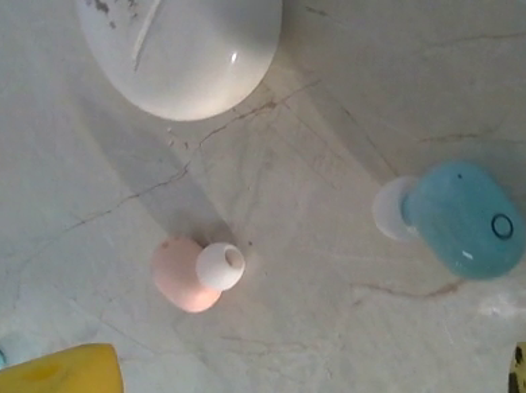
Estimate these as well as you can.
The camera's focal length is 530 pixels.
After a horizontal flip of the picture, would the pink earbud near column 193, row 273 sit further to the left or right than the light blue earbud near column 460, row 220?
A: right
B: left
A
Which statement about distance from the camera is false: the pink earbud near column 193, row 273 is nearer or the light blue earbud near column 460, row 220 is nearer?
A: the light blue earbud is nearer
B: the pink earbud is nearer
B
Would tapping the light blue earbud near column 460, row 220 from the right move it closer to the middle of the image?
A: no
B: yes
B
